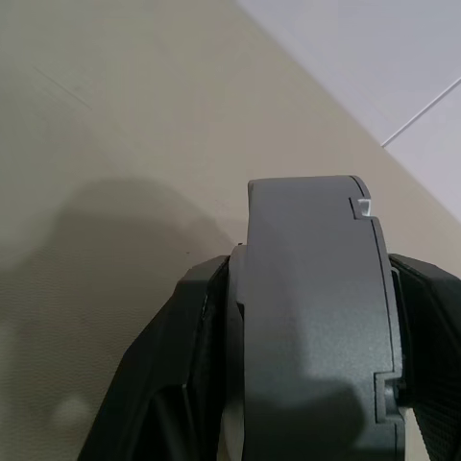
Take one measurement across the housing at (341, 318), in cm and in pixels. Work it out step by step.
True size ≈ 2.8 cm
Edges: (244, 322), (397, 317)
Apparent size = sqrt((397 - 244)^2 + (322 - 317)^2) = 153 px
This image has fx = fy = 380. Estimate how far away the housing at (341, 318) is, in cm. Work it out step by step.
Distance = focal length * true size / apparent size = 380 * 2.8 / 153 = 7.0 cm
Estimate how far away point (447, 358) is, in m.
0.06
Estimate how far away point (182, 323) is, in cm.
6.6
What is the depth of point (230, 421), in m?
0.08
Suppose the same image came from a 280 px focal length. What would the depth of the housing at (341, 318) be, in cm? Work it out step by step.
Distance = focal length * true size / apparent size = 280 * 2.8 / 153 = 5.1 cm
